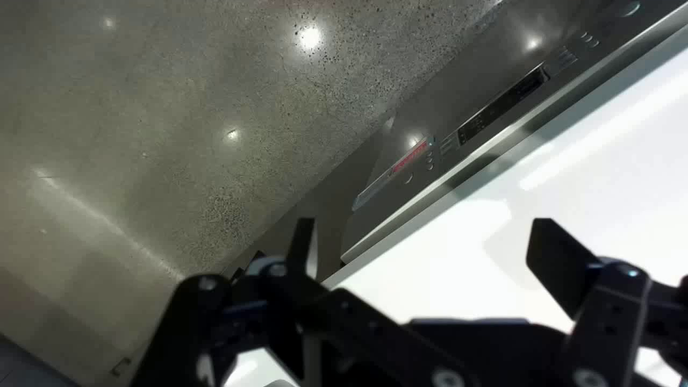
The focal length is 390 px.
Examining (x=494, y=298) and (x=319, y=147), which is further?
(x=319, y=147)

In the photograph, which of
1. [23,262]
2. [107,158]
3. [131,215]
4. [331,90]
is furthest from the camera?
[23,262]

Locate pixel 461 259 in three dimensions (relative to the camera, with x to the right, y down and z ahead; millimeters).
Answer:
(138, 77, 473)

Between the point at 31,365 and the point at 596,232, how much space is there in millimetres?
2836

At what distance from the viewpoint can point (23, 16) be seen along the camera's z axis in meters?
1.432

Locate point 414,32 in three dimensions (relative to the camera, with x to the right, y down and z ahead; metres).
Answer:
(0.197, -0.470, 1.142)

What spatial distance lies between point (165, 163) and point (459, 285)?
1445 millimetres

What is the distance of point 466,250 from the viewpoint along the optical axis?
1.526 ft

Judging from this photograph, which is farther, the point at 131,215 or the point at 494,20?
the point at 131,215

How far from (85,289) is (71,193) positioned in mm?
638

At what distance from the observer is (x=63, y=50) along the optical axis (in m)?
1.463

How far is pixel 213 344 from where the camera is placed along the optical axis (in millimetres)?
90

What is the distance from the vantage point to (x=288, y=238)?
1.072 meters

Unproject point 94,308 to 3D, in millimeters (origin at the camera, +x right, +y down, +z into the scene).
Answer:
(-1414, 638, 2217)

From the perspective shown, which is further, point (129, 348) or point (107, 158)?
point (129, 348)

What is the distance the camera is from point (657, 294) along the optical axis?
0.366ft

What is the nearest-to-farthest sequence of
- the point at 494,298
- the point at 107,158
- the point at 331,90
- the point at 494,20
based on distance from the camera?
1. the point at 494,298
2. the point at 494,20
3. the point at 331,90
4. the point at 107,158

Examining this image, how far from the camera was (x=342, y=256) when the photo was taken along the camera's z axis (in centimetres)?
57.2

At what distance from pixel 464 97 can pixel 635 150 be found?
34.1 cm

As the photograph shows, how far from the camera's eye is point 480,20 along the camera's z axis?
3.563 ft

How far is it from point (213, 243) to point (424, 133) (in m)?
1.336

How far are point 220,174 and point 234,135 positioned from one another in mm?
195

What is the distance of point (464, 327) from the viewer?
95mm
